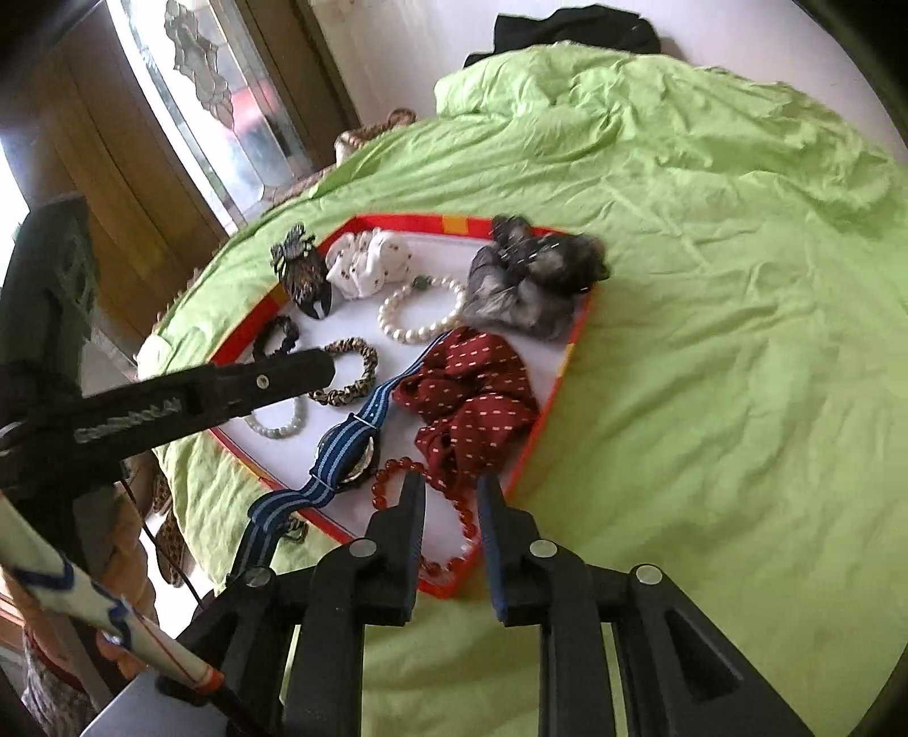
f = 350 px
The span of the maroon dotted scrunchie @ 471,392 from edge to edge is 6.1 centimeters.
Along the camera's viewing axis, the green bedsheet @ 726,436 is 15.6 centimeters out.
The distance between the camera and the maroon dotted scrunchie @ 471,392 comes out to 18.8 centimeters.
